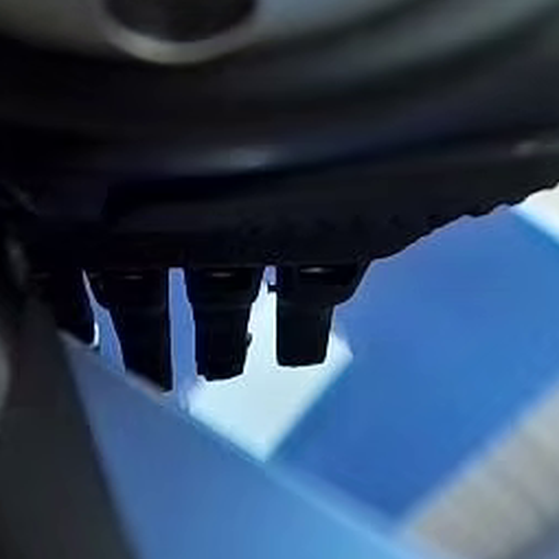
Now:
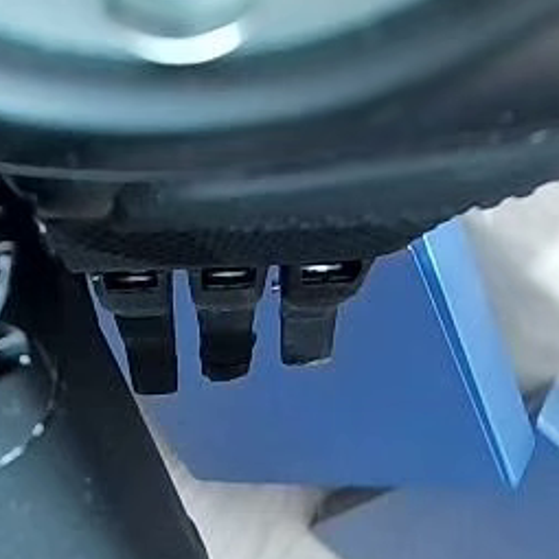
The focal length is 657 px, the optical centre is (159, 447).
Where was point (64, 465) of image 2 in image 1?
on the gripper
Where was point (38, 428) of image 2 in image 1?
moved
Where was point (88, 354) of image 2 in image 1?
on the gripper
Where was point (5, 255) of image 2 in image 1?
on the gripper
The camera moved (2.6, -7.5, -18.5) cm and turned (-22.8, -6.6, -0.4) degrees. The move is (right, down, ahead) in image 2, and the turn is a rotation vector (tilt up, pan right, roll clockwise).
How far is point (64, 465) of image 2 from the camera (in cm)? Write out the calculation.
Same point in image 1: it moves with the camera, so can't triangulate
Depth: about 6.1 cm
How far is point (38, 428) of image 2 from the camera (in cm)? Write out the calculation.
Same point in image 1: it moved, so can't triangulate
Depth: about 5.9 cm
